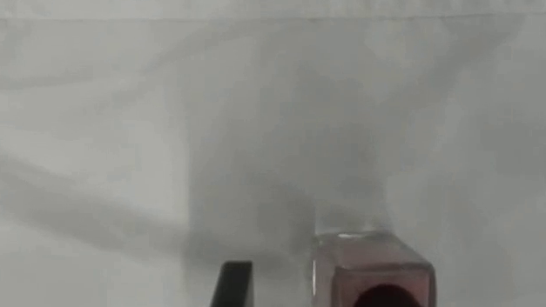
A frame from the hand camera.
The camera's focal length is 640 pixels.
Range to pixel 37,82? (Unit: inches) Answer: 7.6 in
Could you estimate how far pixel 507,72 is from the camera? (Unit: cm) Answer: 19.8 cm
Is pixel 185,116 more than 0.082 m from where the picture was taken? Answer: yep
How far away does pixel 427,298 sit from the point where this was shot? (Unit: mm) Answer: 157 mm
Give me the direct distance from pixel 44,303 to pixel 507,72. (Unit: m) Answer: 0.161 m
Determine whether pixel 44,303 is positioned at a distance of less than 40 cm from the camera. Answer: yep
